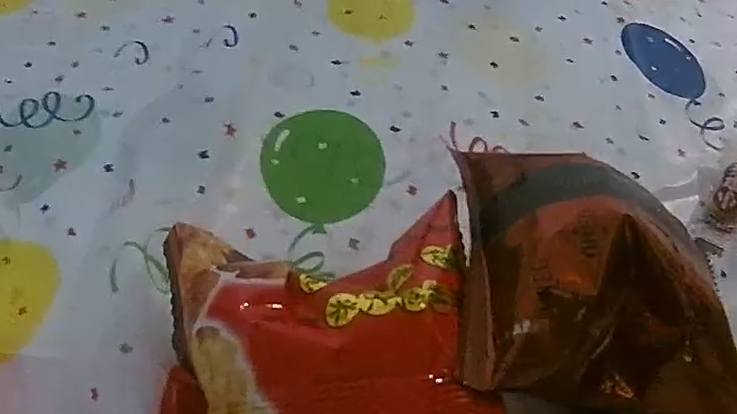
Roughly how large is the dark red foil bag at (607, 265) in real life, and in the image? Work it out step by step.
Actual span ≈ 6.1 cm
Endpoints: (607, 165), (607, 413)
Apparent span = 413 - 165 = 248 px
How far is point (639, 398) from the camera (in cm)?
15.7
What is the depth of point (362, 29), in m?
0.265
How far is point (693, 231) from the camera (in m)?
0.232
